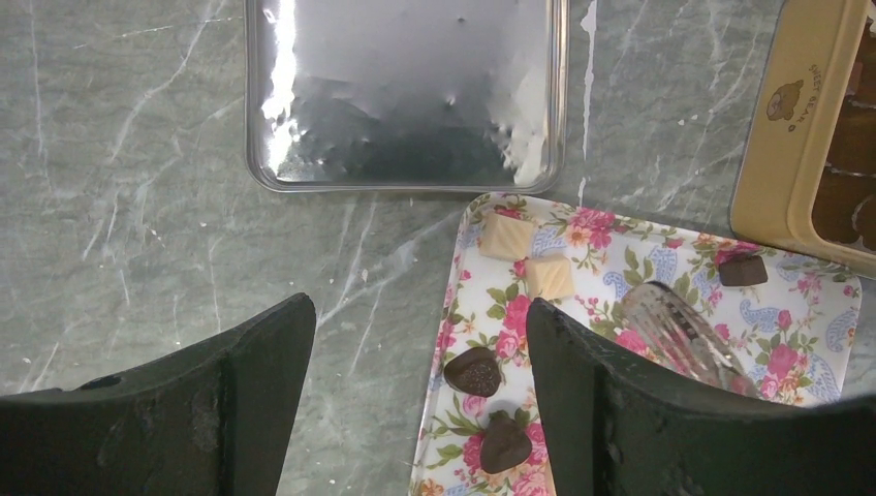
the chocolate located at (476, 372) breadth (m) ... 0.03
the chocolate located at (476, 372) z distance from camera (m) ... 0.27
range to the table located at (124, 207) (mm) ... 246
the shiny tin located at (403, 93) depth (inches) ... 10
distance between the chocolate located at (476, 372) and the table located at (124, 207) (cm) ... 22
